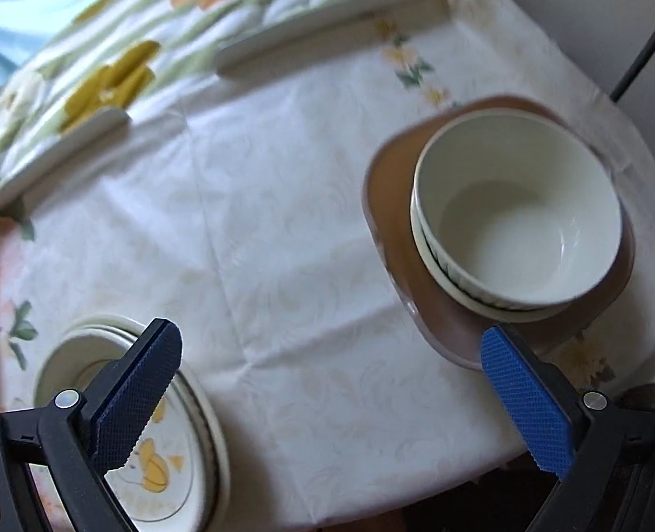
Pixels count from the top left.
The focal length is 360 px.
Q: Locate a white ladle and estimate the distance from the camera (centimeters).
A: Not in the image.
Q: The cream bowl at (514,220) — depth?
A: ~18.1 centimeters.
